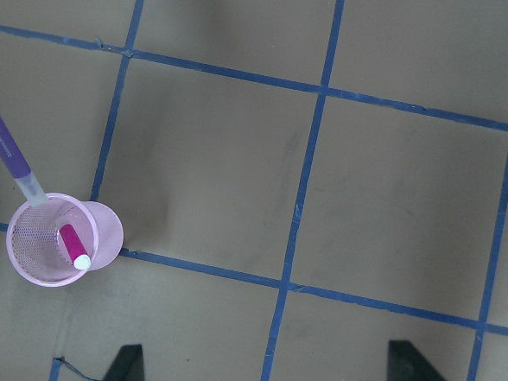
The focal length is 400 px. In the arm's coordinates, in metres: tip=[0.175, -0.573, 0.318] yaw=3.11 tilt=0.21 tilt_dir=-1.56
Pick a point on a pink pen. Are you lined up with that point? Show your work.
Pink pen: at (79, 255)
Where the gripper would land: (247, 282)
Error right in the image ≈ -0.158 m
Error up in the image ≈ 0.038 m
Image right, in the arm's axes = (cos(yaw), sin(yaw)) = (cos(3.11), sin(3.11)) = (-1.000, 0.032)
Image up, in the arm's axes = (-sin(yaw), cos(yaw)) = (-0.032, -1.000)
Move = error right · image right + error up · image up = -0.158 · (-1.000, 0.032) + 0.038 · (-0.032, -1.000) = (0.157, -0.043) m
New position = tip + move = (0.175, -0.573) + (0.157, -0.043) = (0.332, -0.616) m
Length of the move = √(0.157² + (-0.043)²) = 0.163 m
Lined up (within 0.02 m)? 0.163 ≥ 0.02, so no
